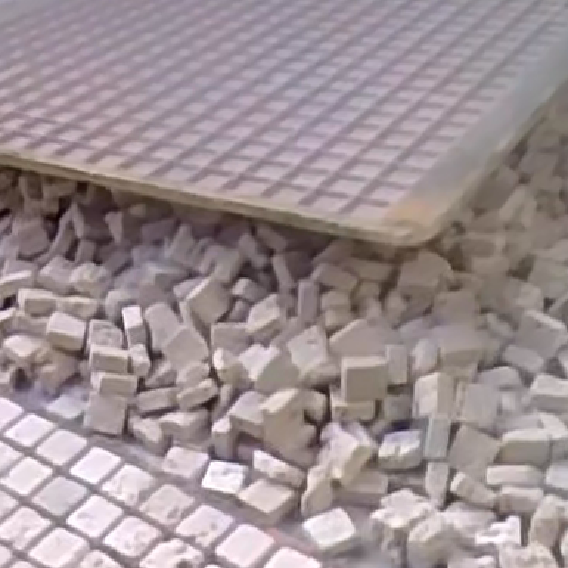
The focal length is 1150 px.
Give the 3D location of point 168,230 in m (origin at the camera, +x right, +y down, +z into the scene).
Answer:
(-0.050, -0.023, 0.491)

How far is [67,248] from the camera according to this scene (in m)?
0.51

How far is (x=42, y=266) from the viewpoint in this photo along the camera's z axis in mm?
497

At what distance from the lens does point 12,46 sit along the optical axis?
620 mm

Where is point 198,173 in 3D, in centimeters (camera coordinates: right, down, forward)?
(-3.5, -4.5, 46.6)

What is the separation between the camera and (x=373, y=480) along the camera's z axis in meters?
0.41

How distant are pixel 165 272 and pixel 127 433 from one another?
0.07m

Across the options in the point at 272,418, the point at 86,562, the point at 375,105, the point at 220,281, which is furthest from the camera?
the point at 375,105

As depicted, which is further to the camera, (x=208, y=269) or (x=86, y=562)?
(x=208, y=269)

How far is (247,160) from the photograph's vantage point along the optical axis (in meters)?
0.48

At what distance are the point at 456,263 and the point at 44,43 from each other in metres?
0.29

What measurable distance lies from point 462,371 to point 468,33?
0.25m

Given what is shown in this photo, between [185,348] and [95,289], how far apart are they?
54 mm

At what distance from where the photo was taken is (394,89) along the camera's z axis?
0.54 m

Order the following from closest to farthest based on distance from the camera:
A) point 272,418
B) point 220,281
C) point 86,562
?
1. point 86,562
2. point 272,418
3. point 220,281

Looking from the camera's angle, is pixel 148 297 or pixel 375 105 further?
pixel 375 105

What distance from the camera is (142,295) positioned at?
0.47 meters

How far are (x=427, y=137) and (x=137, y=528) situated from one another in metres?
0.21

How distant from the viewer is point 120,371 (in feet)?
1.50

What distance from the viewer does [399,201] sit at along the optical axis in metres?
0.44

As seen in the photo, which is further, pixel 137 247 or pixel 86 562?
pixel 137 247

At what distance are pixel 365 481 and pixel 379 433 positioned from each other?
2.1 centimetres

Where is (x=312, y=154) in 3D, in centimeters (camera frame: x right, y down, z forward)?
(1.2, -5.5, 48.2)
